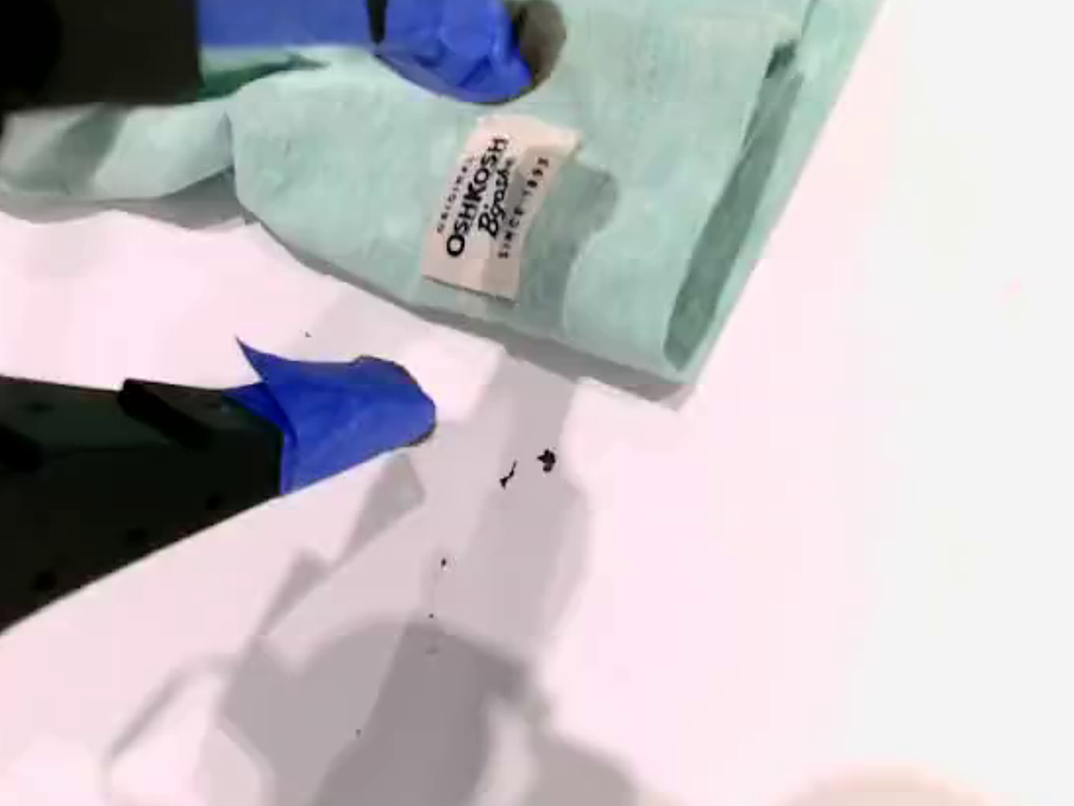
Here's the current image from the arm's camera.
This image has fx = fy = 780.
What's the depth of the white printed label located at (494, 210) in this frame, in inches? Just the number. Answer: 3.8
